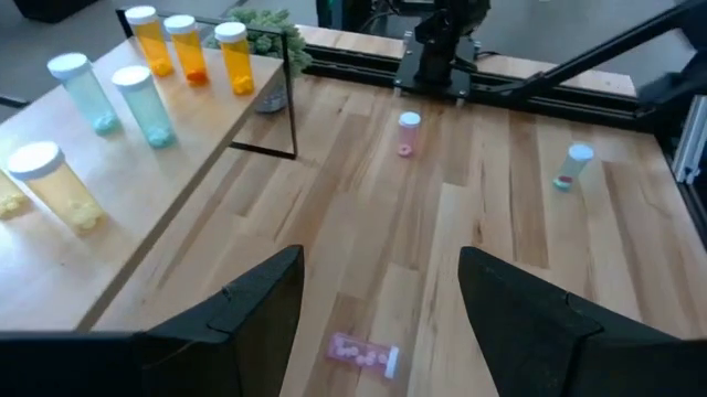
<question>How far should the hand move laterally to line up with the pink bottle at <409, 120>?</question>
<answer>The left/right displacement of the pink bottle at <409, 120> relative to the tool tip is 5.9 centimeters to the right.</answer>
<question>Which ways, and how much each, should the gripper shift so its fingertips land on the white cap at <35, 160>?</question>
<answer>The three-part move needed to put the fingertips on the white cap at <35, 160> is 19.2 centimeters to the left, 0.9 centimeters up and 9.9 centimeters forward.</answer>
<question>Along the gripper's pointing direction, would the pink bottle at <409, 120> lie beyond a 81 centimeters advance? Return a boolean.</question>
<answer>False</answer>
